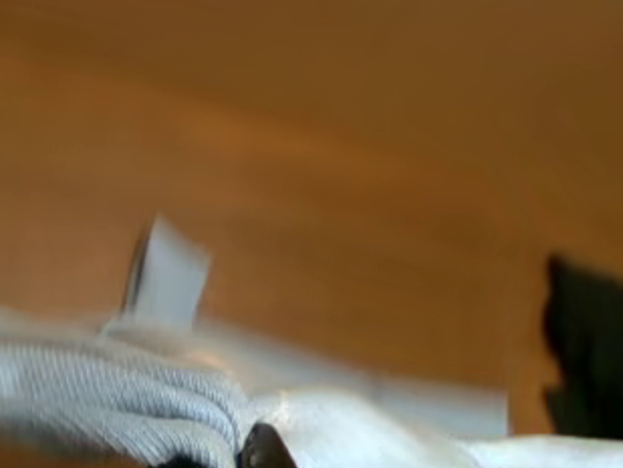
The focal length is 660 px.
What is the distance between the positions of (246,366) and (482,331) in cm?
35.0

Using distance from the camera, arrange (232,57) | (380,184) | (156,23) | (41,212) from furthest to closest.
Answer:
(380,184), (232,57), (156,23), (41,212)

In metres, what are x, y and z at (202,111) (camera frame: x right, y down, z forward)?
(-0.133, -0.148, 0.782)

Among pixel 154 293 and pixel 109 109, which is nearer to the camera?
pixel 154 293

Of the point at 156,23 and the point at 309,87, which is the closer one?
the point at 156,23

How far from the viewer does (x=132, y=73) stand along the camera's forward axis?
29.48 inches

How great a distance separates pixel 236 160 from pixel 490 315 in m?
0.393

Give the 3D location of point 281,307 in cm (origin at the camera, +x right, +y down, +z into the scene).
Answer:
(-3.5, 8.0, 72.0)

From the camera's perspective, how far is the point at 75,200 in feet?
2.100

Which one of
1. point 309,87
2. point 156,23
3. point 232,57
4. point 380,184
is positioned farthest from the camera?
point 380,184

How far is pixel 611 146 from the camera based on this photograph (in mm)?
970

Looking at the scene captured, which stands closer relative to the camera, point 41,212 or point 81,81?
point 41,212

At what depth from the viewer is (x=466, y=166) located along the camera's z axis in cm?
98.9

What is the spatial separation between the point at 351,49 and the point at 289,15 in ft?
0.297

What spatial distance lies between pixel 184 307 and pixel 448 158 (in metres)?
0.486

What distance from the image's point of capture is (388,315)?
2.622 ft

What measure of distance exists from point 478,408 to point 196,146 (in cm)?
45.6

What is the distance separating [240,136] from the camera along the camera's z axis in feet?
2.618

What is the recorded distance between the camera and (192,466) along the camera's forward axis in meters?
0.076

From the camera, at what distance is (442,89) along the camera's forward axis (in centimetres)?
83.1

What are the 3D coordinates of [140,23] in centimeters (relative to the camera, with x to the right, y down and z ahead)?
(-18.6, -22.9, 68.7)

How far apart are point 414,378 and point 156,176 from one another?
374 millimetres

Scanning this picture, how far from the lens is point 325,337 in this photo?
0.734 meters
